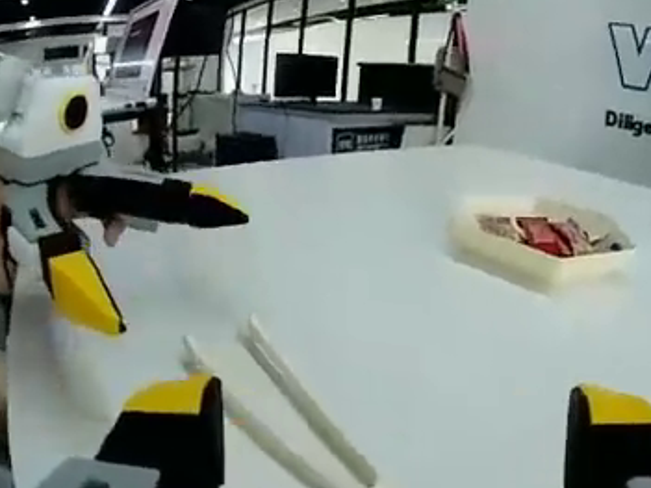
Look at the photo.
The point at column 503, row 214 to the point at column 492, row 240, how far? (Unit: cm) around 12.9 centimetres
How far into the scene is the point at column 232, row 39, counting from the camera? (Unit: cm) around 531.7 centimetres
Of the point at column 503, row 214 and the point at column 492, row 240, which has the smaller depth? the point at column 492, row 240
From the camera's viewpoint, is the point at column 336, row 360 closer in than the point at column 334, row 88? yes
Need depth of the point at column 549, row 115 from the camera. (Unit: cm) around 218.9 centimetres
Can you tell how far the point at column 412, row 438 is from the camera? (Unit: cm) around 18.2 centimetres
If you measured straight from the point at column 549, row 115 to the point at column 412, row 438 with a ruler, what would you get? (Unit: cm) around 264.6 centimetres
